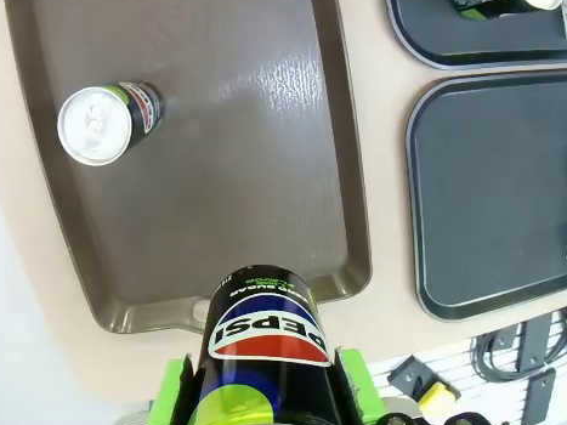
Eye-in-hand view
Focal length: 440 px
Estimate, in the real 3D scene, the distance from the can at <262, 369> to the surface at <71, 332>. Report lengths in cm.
41.9 centimeters
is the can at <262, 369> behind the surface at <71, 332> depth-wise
no
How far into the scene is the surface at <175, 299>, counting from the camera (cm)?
44.3 centimeters
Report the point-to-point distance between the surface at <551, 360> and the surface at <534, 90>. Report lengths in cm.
57.8 centimeters
